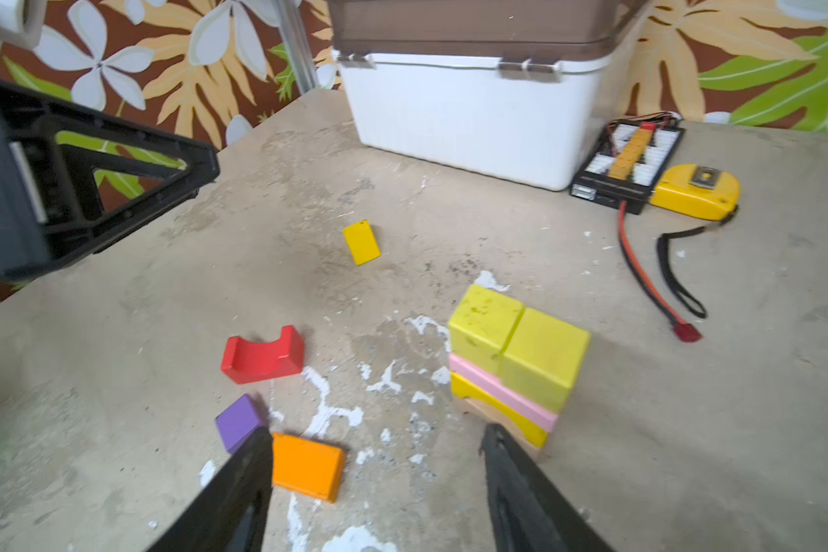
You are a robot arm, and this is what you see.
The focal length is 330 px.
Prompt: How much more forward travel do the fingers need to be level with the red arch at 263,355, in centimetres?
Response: ~16.7 centimetres.

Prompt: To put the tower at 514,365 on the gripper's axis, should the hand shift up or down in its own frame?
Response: Down.

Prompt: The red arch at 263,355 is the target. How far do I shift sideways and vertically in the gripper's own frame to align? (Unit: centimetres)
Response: 9.9 centimetres to the left, 12.3 centimetres down.

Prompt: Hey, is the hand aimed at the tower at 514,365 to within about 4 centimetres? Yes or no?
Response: No.

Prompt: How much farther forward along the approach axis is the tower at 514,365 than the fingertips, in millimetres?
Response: ~55 millimetres.

